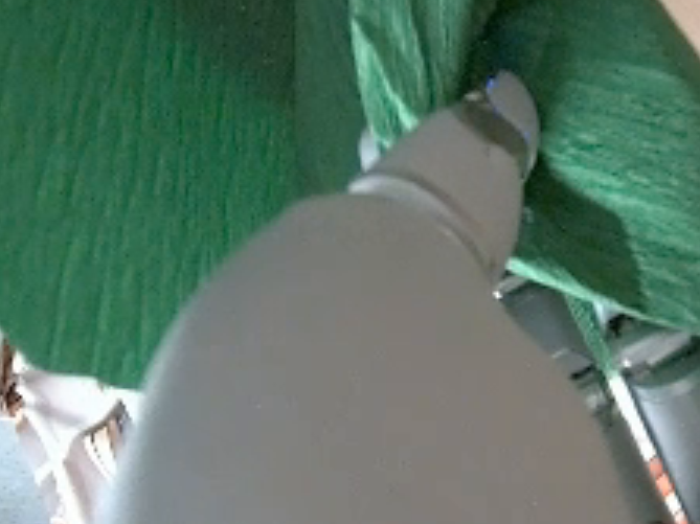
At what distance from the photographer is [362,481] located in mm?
54

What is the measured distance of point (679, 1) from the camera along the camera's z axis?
1.742 feet

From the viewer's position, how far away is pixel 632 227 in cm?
10.6

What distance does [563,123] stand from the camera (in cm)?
11.5
